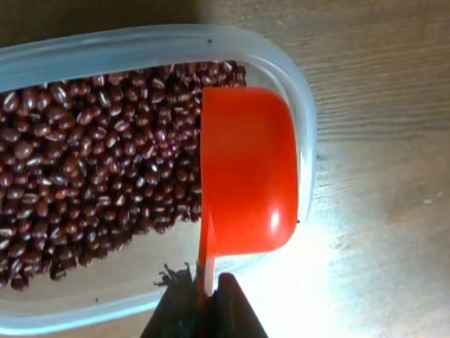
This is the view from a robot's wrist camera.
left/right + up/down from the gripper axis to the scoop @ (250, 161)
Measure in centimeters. Shift 1.1 cm to the right and 2.3 cm up.
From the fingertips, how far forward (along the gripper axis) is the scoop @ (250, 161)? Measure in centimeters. 2.6 cm from the fingertips.
